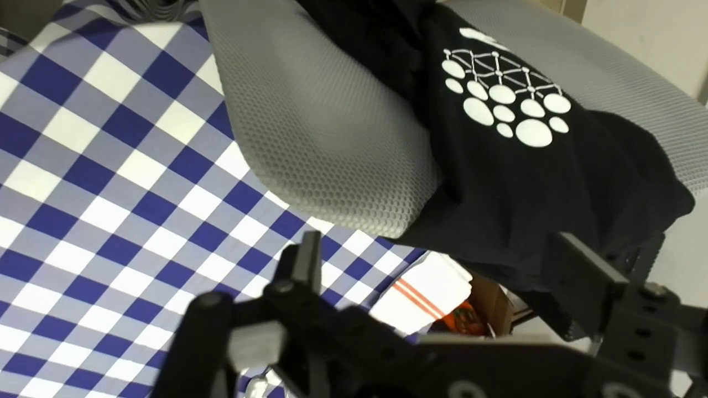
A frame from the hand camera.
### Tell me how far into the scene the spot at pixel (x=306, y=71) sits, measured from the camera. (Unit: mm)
309 millimeters.

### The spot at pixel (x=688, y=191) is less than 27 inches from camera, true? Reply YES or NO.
YES.

